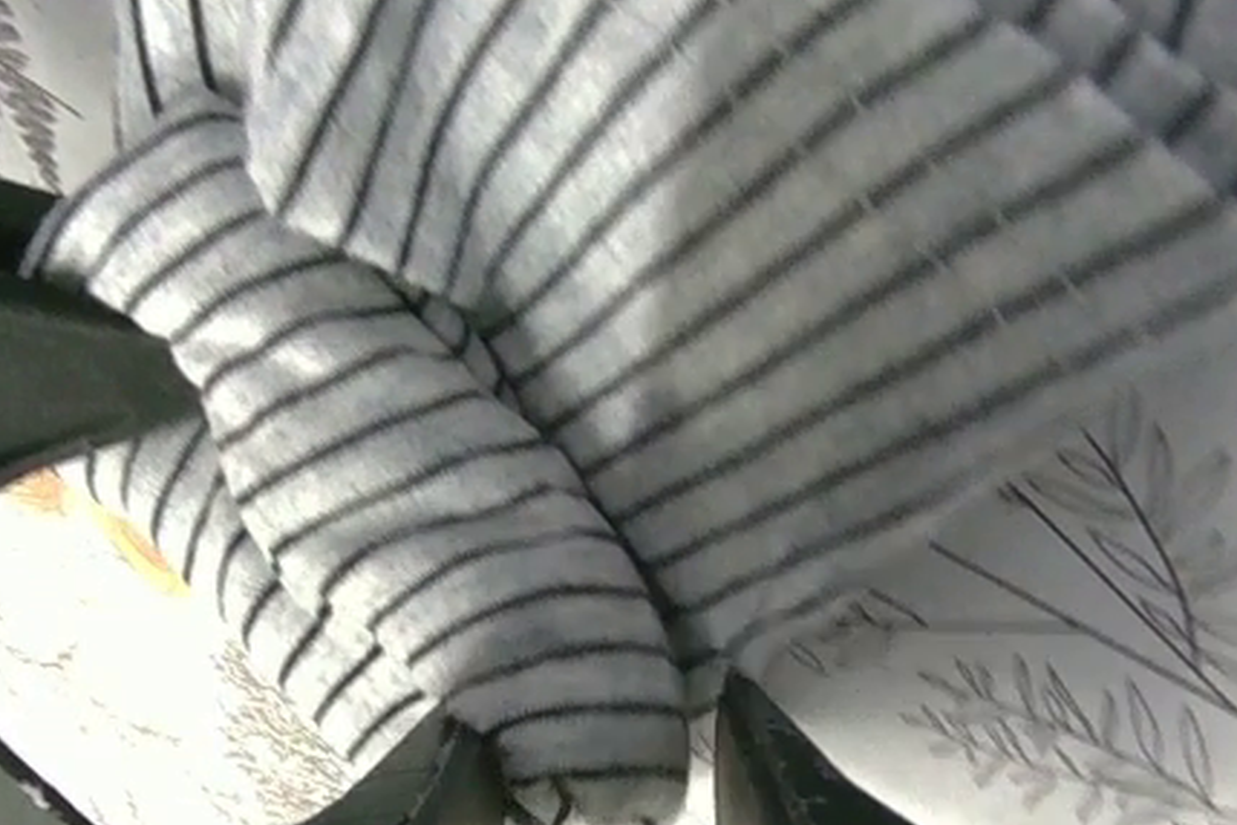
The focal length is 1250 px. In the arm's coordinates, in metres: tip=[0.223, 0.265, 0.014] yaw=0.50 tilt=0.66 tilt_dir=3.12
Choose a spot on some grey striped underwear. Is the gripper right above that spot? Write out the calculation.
Grey striped underwear: pixel (693, 165)
Going straight down, the gripper lands at: (658, 650)
Gap right in the image ≈ 0.014 m
Gap up in the image ≈ 0.066 m
Image right, in the arm's axes = (cos(yaw), sin(yaw)) = (cos(0.50), sin(0.50)) = (0.878, 0.479)
Image up, in the arm's axes = (-sin(yaw), cos(yaw)) = (-0.479, 0.878)
Move = gap right × image right + gap up × image up = 0.014 × (0.878, 0.479) + 0.066 × (-0.479, 0.878) = (-0.019, 0.065) m
Target = tip + move = (0.223, 0.265) + (-0.019, 0.065) = (0.204, 0.330) m
Distance to move = √((-0.019)² + 0.065²) = 0.068 m
Lined up (within 0.02 m)? 0.068 ≥ 0.02, so no
